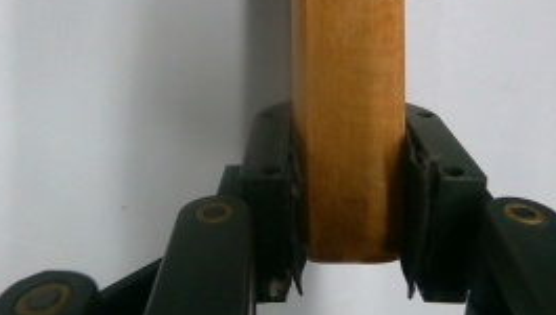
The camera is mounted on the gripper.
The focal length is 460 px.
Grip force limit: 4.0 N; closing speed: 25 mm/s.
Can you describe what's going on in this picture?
A dark, jointed gripper reaches in from the bottom of the view, with a jaw on each side of a smooth, orange-brown piece that looks like wood. The piece extends up out of the top of the picture. The background is a plain, pale grey surface.
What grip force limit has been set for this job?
The grip force limit is 4.0 N.
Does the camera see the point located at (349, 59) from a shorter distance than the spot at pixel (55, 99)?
Yep.
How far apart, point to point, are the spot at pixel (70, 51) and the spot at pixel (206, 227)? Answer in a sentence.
That's roughly 121 mm.
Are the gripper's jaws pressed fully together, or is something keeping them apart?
They are held apart by the piece between them.
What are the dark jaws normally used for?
Gripping and holding objects
